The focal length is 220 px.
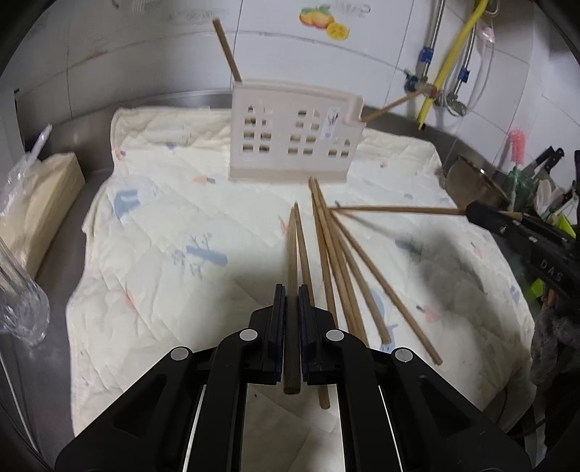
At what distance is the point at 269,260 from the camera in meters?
0.226

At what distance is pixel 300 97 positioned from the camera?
233 millimetres

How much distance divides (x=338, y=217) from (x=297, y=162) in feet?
0.320

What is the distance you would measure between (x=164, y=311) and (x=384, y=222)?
11.63 inches

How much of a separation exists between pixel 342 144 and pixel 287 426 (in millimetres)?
336

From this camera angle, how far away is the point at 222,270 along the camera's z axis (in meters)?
0.207

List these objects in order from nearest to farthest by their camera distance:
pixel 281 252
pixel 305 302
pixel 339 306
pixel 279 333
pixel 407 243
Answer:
1. pixel 279 333
2. pixel 305 302
3. pixel 339 306
4. pixel 281 252
5. pixel 407 243

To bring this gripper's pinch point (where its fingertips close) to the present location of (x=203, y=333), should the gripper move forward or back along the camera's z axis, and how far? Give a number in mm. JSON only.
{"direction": "forward", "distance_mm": 30}

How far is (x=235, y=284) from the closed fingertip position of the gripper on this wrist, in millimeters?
87

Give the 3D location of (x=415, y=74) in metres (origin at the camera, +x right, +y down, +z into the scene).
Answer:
(0.283, -0.364, 0.353)

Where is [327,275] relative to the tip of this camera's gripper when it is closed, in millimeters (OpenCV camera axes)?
(35, 6, 90)

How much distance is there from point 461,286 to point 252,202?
0.313 meters

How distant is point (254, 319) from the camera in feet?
0.303

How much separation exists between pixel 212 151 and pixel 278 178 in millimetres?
128

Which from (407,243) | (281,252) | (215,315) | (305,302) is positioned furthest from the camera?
(407,243)

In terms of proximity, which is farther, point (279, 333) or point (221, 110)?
point (221, 110)

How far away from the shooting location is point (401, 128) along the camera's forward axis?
1.440 ft

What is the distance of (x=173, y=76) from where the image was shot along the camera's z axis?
26.3 cm

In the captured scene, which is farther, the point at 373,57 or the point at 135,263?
the point at 373,57

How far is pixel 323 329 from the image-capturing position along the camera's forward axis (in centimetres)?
8.6

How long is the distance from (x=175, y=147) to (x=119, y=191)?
12.4 cm

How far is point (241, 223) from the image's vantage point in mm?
256

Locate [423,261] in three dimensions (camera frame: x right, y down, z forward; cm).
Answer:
(17.6, 3.6, 26.1)

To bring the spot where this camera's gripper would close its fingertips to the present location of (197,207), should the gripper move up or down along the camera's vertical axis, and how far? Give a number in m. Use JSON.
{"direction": "up", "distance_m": 0.069}

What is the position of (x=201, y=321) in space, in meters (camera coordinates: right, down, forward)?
(-0.076, 0.073, 0.167)

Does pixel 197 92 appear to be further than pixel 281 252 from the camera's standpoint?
Yes

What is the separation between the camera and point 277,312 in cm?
9.3
